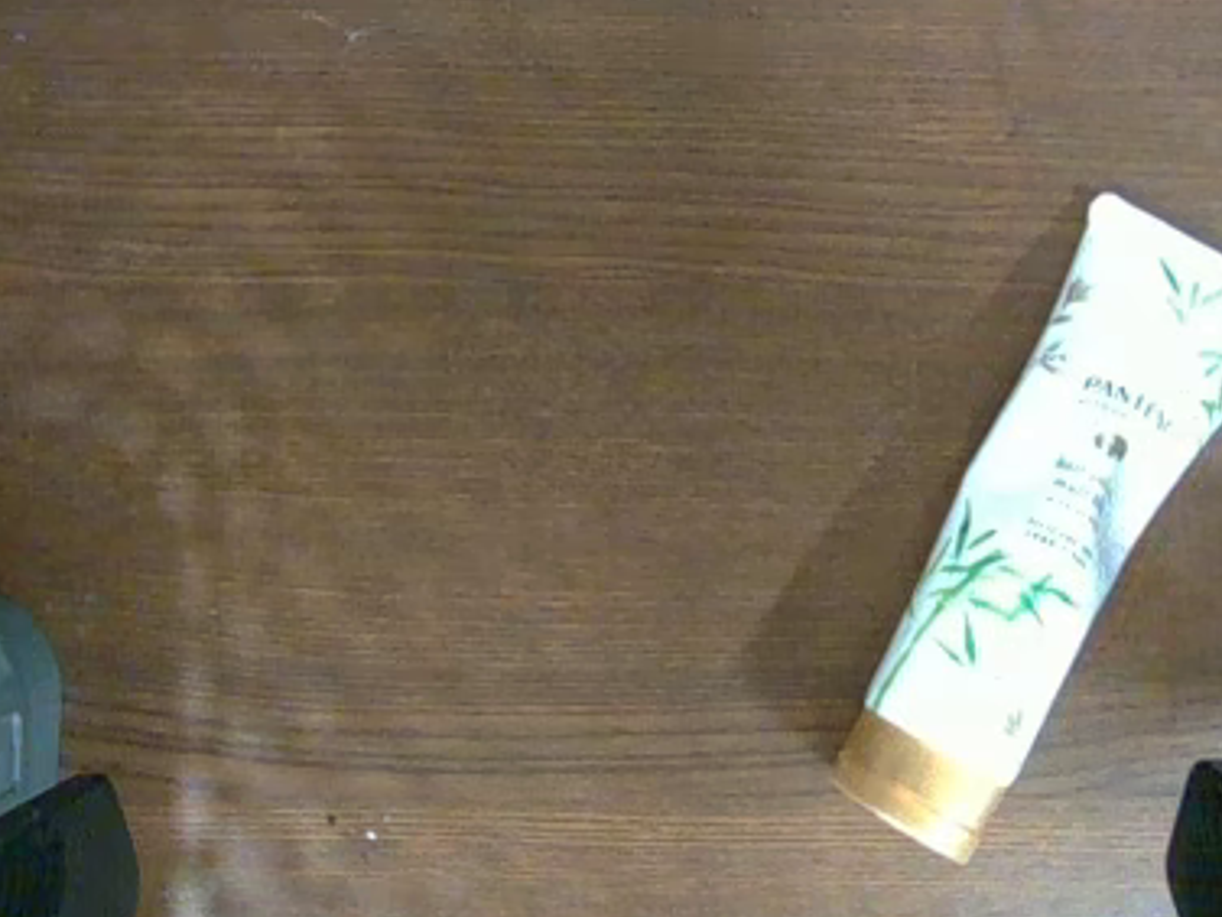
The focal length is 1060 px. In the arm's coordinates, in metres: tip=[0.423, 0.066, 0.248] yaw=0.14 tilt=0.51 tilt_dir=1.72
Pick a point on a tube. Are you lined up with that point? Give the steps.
Tube: at (1171, 323)
Where the gripper would land: (661, 598)
Offset right in the picture ≈ 0.162 m
Offset up in the picture ≈ 0.090 m
Picture right, in the arm's axes = (cos(yaw), sin(yaw)) = (cos(0.14), sin(0.14)) = (0.990, 0.140)
Picture up, in the arm's axes = (-sin(yaw), cos(yaw)) = (-0.140, 0.990)
Move = offset right * picture right + offset up * picture up = 0.162 * (0.990, 0.140) + 0.090 * (-0.140, 0.990) = (0.148, 0.112) m
Target = tip + move = (0.423, 0.066) + (0.148, 0.112) = (0.571, 0.178) m
Distance to move = sqrt(0.148^2 + 0.112^2) = 0.186 m
Lined up (within 0.02 m)? 0.186 >= 0.02, so no
